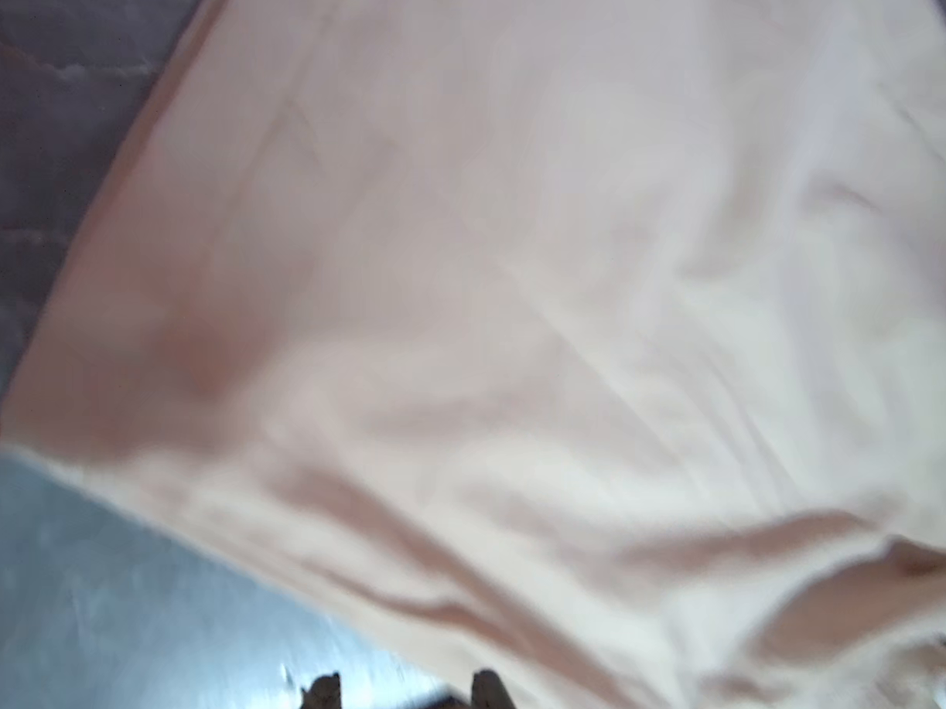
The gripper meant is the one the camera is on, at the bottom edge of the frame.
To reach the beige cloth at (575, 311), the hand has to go right.
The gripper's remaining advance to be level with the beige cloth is 11.6 cm.
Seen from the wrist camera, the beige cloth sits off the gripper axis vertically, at 3.3 cm up.
